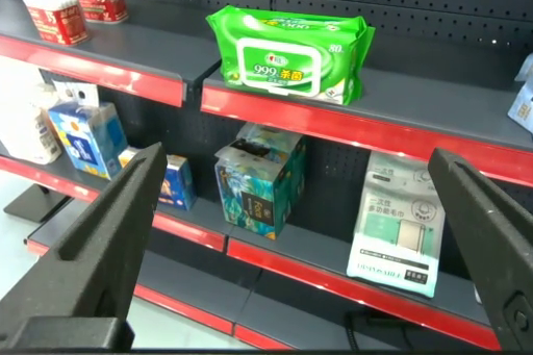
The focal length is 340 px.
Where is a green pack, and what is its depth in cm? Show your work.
Location: (288, 56)
Edges: (218, 50), (364, 62)
Size in pixels = √((364 − 218)² + (62 − 50)²) = 146 px
Physical size ≈ 19.8 cm
Depth = focal length × physical size ÷ size in pixels = 340 × 19.8 ÷ 146 = 46.1 cm
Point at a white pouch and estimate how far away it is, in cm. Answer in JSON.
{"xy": [398, 235], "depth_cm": 69.4}
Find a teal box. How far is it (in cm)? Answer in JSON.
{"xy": [258, 178], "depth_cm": 67.2}
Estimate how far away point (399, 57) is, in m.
0.58
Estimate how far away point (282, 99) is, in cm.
48.6
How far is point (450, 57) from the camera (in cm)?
57.4
